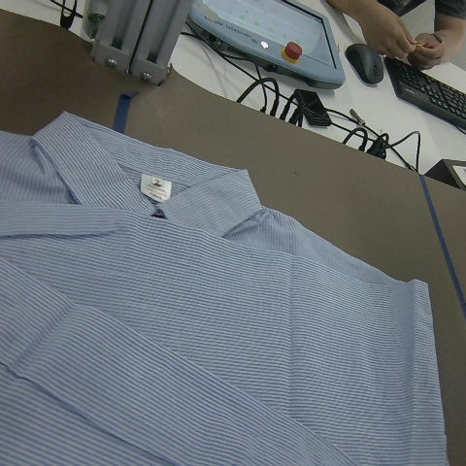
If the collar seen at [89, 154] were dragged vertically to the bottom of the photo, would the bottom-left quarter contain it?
Yes.

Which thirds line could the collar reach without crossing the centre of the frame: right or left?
Left.

